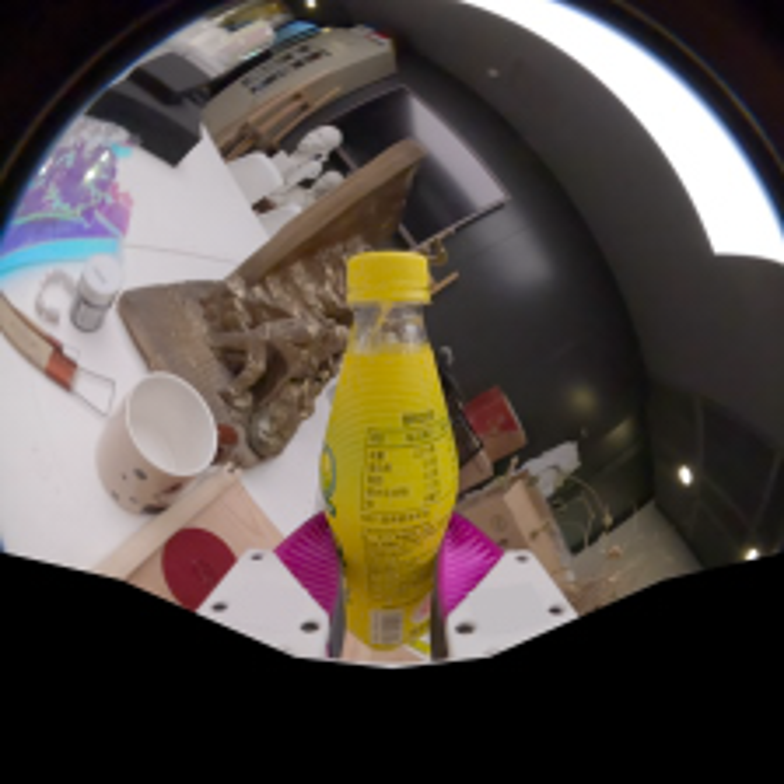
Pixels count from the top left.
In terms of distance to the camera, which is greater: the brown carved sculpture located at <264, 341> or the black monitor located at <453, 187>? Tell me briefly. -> The more distant is the black monitor.
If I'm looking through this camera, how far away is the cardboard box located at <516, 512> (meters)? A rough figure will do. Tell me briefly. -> Its depth is about 0.72 metres.
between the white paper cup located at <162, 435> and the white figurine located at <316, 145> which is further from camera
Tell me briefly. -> I'd go with the white figurine.
